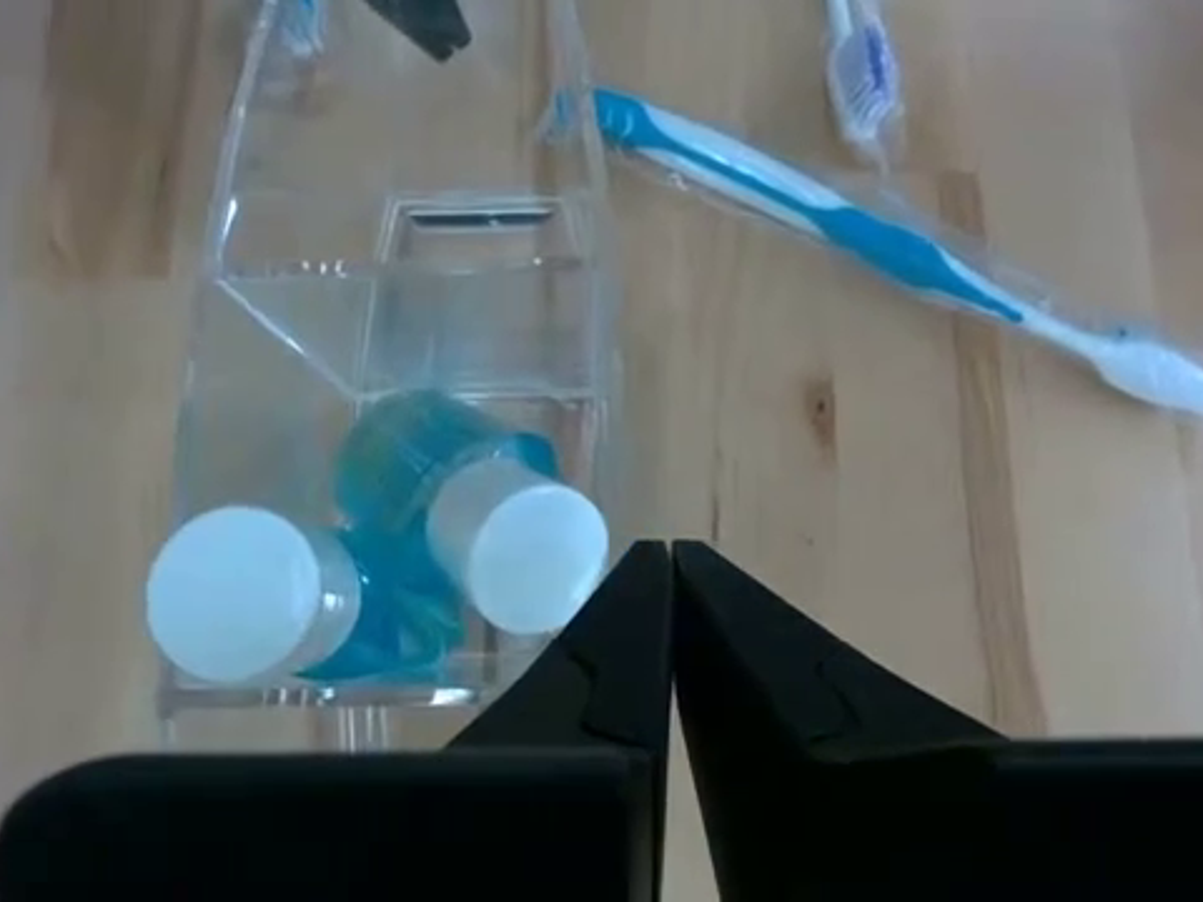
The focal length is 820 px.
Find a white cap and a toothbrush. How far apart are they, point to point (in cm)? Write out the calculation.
White cap: at (249, 580), depth ≈ 10.6 cm
Toothbrush: at (1141, 364), depth ≈ 19.9 cm
Offset across the image ≈ 18.2 cm
Depth offset = 19.9 - 10.6 = 9.3 cm
Distance = sqrt(offset across the image^2 + depth offset^2) = sqrt(18.2^2 + 9.3^2) = 20.4 cm
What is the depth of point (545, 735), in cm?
5.9
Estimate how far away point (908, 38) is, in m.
0.23
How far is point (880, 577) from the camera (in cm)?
20.1
